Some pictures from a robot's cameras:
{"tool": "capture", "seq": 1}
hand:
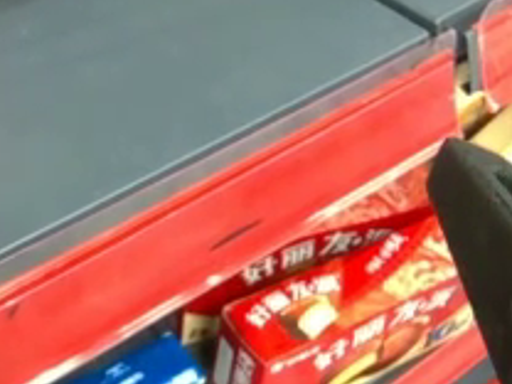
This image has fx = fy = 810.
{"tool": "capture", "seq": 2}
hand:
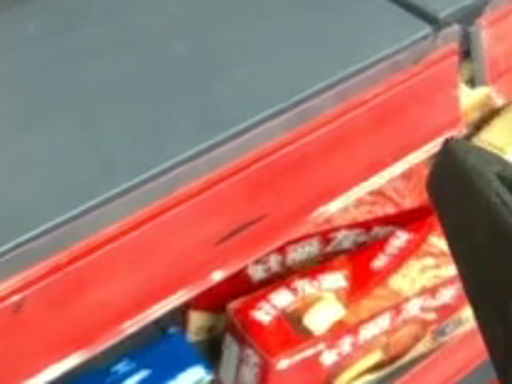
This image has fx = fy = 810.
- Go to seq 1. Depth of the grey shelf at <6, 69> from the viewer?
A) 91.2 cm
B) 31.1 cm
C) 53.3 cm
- B
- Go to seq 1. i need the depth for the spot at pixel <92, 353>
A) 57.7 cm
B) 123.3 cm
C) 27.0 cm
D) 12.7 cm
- C
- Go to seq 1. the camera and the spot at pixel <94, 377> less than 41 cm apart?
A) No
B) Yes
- A
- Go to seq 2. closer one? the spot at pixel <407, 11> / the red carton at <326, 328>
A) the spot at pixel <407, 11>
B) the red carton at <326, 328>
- A
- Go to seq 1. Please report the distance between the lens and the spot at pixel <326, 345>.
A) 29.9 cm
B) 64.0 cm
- B
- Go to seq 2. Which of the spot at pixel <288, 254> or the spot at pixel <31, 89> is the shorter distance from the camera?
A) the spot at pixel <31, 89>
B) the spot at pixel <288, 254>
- A
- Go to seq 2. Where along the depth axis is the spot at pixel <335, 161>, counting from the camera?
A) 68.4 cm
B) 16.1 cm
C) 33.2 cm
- C
